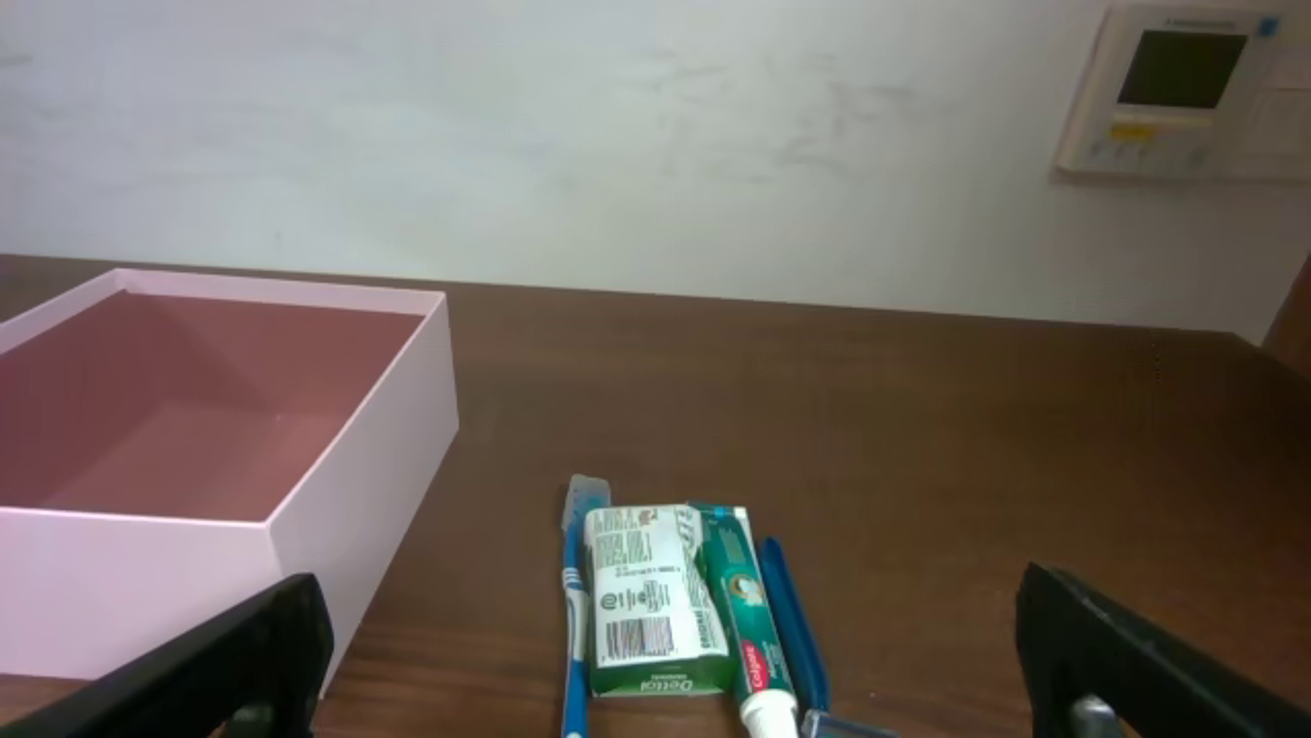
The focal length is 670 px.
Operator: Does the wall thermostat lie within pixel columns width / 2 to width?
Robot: Yes
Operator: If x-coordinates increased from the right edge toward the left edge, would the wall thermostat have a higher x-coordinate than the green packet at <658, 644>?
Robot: No
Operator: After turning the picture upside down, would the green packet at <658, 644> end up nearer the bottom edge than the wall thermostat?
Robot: No
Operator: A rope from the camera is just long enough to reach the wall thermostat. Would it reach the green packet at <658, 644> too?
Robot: Yes
